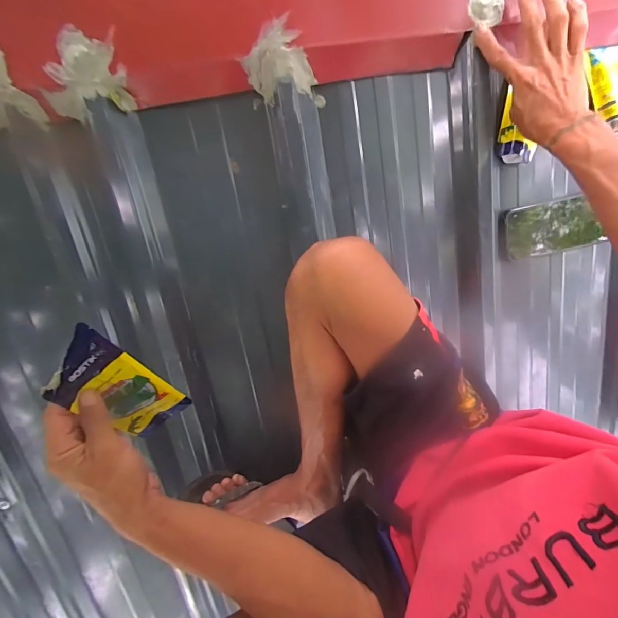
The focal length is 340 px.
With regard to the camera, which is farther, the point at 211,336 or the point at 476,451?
the point at 211,336

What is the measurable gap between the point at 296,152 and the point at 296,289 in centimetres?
18.7

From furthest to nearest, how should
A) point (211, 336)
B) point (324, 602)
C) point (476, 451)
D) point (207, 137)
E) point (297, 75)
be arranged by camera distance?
point (211, 336) > point (207, 137) > point (297, 75) > point (476, 451) > point (324, 602)

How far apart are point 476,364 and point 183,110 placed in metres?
0.56

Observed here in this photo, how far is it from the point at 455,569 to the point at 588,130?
45.9 centimetres

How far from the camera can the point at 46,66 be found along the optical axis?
43.8 centimetres

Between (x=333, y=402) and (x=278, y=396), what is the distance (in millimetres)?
139

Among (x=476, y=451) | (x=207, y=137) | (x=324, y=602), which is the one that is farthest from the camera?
(x=207, y=137)

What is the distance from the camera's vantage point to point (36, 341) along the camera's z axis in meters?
0.58

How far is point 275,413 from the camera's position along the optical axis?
0.57 meters

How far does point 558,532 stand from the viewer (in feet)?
0.70

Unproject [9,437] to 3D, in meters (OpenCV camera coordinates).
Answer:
(-0.476, 0.209, 0.583)

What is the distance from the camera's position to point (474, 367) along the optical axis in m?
0.54

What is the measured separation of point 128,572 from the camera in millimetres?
653

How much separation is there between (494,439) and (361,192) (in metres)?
0.36

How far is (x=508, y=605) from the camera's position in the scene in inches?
7.93

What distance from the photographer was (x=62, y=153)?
1.555ft

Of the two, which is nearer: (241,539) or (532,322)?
(241,539)

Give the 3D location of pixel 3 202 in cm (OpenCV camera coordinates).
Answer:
(-50.1, -17.4, 62.3)

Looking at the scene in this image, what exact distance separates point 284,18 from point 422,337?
16.04 inches

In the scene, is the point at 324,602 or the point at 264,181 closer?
the point at 324,602

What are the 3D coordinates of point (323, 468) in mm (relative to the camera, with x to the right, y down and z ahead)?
(25, 246, 517)

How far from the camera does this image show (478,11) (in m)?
0.42
